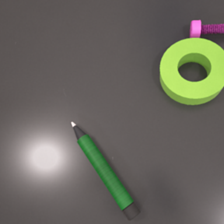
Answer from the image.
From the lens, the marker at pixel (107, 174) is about 22 centimetres away.
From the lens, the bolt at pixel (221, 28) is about 24 centimetres away.
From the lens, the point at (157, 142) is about 23 centimetres away.
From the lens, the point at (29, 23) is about 31 centimetres away.
